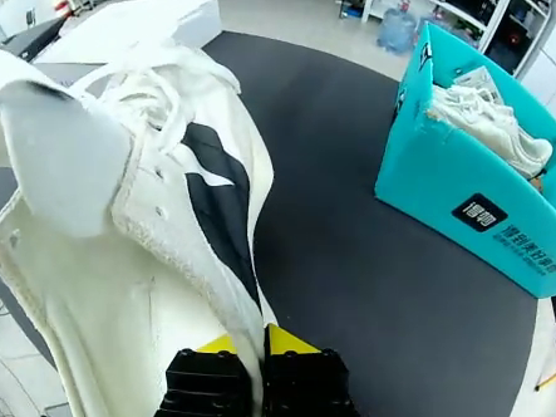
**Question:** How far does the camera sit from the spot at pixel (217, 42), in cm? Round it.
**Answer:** Estimated at 49 centimetres.

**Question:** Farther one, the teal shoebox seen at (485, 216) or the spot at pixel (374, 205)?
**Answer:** The spot at pixel (374, 205) sits farther back.

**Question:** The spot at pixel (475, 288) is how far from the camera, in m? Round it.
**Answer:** Maybe 0.29 metres.

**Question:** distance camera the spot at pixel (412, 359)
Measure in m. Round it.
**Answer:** Somewhere near 0.25 metres.

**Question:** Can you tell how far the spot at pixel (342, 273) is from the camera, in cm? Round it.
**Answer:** Approximately 29 centimetres.

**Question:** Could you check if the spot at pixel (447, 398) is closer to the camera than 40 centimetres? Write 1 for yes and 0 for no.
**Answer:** 1

